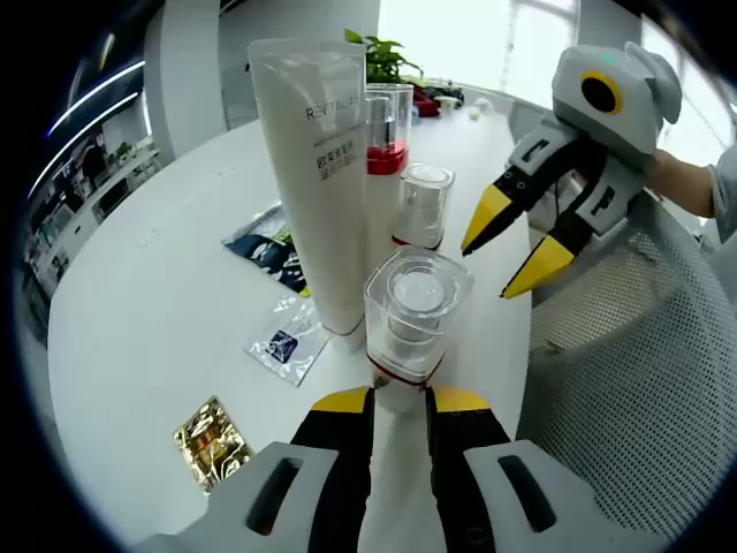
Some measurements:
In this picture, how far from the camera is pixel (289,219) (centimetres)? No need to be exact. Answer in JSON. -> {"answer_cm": 8}
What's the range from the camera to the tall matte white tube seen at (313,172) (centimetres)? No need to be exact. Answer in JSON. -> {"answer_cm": 7}
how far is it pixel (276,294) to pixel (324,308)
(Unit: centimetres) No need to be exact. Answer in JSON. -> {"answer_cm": 10}
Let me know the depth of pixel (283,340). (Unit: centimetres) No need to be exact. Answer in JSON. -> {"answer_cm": 18}
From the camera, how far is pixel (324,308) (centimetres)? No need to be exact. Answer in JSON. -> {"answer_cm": 13}
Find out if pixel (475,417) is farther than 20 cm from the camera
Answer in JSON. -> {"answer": false}
